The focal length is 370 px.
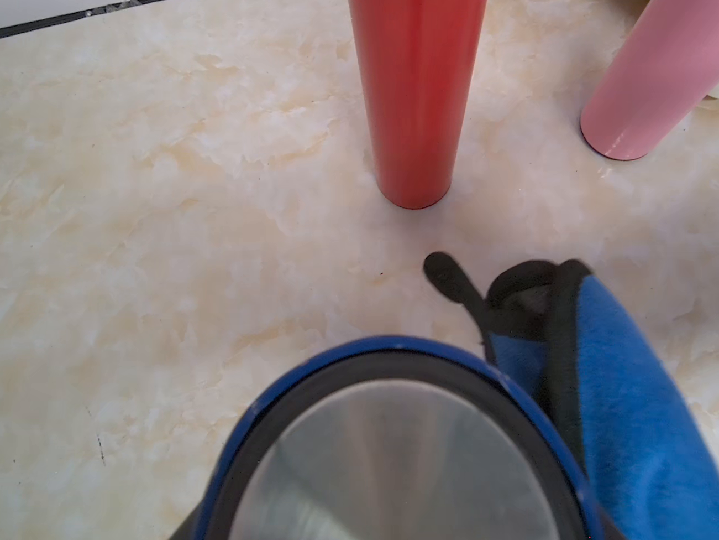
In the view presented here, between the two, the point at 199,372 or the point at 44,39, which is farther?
the point at 44,39

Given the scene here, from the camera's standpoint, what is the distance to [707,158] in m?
0.279

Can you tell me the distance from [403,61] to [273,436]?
155 millimetres

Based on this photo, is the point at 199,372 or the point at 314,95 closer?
the point at 199,372

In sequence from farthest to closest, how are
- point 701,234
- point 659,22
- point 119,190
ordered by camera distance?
point 119,190
point 701,234
point 659,22

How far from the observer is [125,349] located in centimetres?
30.2

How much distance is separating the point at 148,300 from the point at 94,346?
0.162 feet

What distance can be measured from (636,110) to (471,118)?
122 mm

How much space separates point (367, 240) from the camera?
0.299m

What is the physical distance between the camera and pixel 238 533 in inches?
2.59

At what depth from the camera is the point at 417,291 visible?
0.283m

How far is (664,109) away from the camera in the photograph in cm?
23.5

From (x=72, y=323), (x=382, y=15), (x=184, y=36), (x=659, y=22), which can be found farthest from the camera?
(x=184, y=36)

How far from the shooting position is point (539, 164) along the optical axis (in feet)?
0.974

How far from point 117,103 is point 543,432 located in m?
0.438

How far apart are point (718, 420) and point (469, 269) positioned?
0.189m

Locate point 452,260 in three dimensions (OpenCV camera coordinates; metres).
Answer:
(0.074, -0.007, 0.285)

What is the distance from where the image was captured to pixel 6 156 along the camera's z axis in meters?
0.368

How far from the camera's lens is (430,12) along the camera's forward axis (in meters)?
0.141

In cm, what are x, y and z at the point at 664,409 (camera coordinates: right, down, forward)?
(8.8, 3.7, 10.1)

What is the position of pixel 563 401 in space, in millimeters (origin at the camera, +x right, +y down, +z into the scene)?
(61, 36, 106)

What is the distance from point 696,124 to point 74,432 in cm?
53.9

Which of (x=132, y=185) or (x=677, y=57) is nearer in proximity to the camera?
(x=677, y=57)
